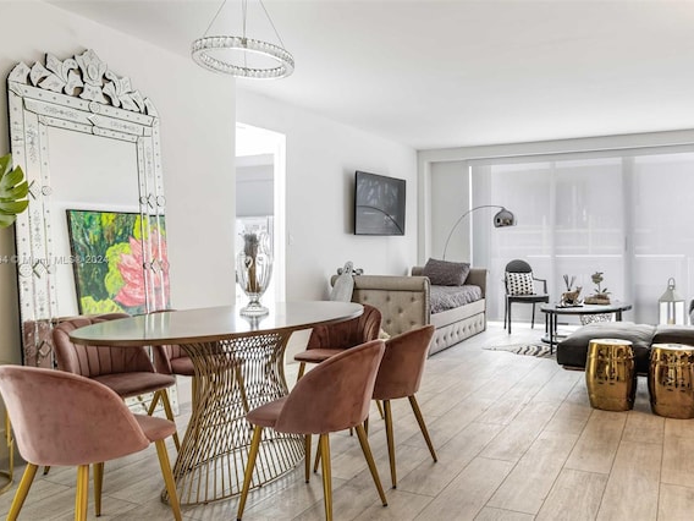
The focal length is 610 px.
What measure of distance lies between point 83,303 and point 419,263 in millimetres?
6091

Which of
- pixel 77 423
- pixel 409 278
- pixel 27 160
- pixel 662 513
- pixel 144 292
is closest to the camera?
pixel 77 423

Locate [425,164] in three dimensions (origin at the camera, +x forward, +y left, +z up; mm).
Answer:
(9077, -1171, 1426)

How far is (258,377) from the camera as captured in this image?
3.02m

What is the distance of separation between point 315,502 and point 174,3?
2.80 meters

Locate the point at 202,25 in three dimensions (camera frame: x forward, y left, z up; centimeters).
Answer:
(382, 91, 148)

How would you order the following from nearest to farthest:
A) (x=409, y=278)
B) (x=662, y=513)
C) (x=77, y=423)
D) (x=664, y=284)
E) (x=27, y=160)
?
1. (x=77, y=423)
2. (x=662, y=513)
3. (x=27, y=160)
4. (x=409, y=278)
5. (x=664, y=284)

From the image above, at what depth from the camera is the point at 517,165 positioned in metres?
8.70

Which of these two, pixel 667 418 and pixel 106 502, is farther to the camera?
pixel 667 418

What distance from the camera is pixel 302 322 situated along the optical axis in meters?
2.53

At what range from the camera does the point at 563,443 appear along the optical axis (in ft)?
11.3

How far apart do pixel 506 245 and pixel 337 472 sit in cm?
638

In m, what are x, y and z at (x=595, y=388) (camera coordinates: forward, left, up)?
(4.15, -1.69, -0.87)

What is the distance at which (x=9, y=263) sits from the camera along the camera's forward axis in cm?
328

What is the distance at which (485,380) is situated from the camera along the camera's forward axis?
5.07 m

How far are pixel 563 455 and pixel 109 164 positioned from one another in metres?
3.17

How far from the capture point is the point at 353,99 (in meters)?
5.83

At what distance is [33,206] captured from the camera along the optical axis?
3363 mm

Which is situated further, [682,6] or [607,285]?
[607,285]

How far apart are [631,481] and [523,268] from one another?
5489mm

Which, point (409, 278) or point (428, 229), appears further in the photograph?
point (428, 229)

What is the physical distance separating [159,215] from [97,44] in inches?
45.1

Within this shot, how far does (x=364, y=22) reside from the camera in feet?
12.5
